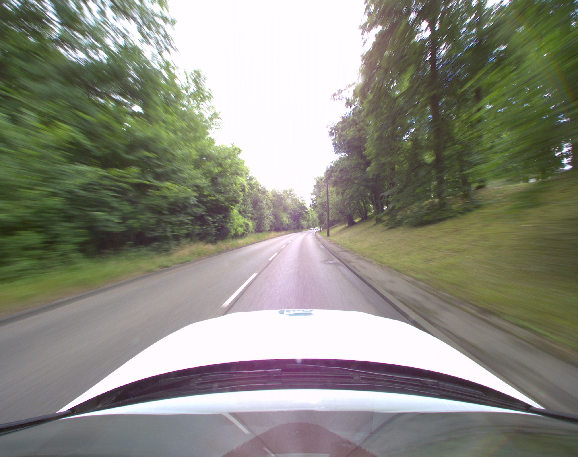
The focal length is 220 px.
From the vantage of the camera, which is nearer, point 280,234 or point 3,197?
point 3,197

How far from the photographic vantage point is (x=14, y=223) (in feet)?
15.8

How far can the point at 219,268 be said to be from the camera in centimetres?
832

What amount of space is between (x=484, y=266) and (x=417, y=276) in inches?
55.0

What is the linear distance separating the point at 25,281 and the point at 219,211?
12.1m

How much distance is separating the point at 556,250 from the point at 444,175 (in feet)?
21.9

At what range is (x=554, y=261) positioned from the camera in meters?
4.19

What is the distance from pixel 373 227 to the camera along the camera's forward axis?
59.4 ft

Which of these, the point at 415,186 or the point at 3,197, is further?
the point at 415,186

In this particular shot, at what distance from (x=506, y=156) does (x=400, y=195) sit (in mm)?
9834

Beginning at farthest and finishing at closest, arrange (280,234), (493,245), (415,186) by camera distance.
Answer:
(280,234), (415,186), (493,245)

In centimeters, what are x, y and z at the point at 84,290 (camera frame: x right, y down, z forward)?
(-477, 143, 495)

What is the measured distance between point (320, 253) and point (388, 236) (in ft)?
13.1

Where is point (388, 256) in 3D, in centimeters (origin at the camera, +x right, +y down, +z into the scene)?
(374, 114, 846)

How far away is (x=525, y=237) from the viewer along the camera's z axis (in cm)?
556

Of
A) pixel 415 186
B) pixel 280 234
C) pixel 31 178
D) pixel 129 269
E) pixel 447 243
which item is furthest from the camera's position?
pixel 280 234

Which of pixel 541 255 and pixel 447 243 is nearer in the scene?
pixel 541 255

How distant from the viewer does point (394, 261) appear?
299 inches

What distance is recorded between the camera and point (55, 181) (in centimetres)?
540

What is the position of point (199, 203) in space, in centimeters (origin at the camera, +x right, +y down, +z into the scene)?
(-560, -143, 1302)

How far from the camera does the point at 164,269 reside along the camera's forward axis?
7.67 m

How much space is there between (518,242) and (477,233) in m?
1.79

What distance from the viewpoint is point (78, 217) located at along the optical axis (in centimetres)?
635
